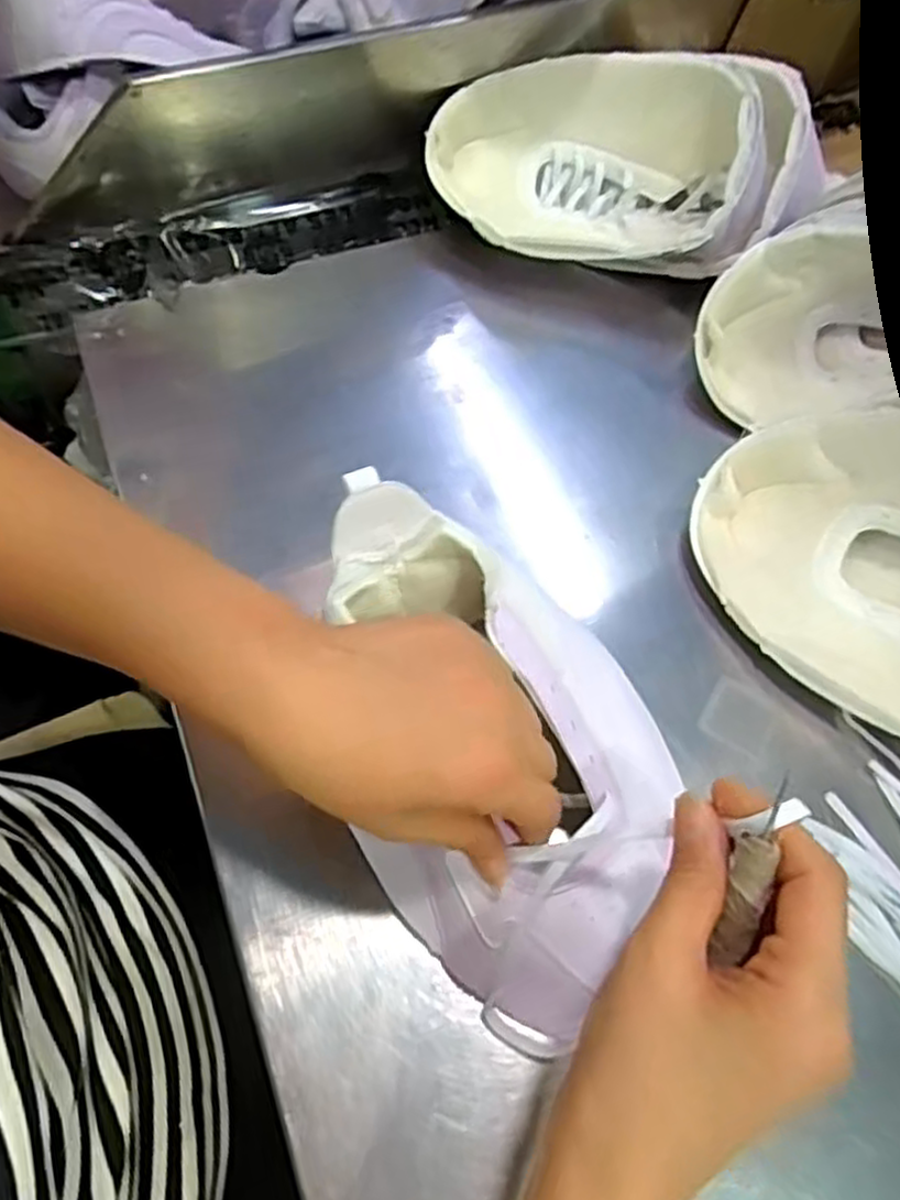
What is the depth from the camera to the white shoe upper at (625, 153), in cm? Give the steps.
Edge pixels: (423, 163), (824, 163)
Actual span across the line of sight: about 27.6 cm
Apparent span = 824 - 423 = 401 px
Focal length: about 800 px
Distance from the camera = focal length * actual span / apparent span = 800 * 27.6 / 401 = 55.1 cm
